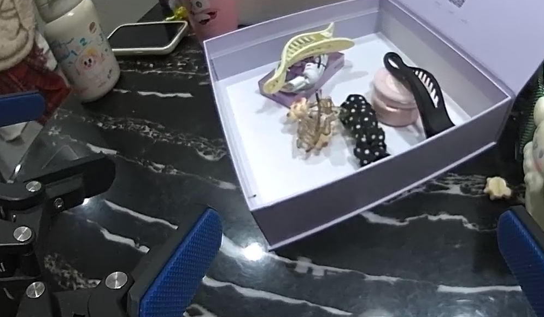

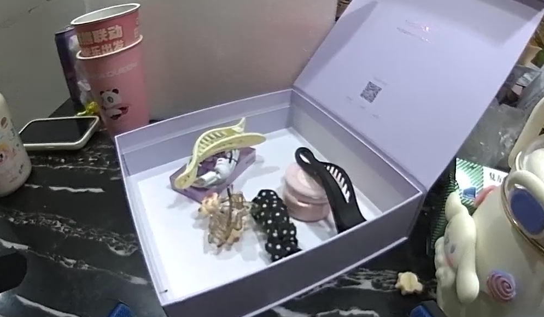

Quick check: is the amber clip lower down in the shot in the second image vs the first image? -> yes
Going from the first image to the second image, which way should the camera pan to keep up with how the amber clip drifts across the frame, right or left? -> left
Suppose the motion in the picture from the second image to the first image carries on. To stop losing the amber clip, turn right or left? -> right
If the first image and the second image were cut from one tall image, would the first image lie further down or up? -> down
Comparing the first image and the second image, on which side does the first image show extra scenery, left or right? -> left
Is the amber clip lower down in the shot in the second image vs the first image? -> yes
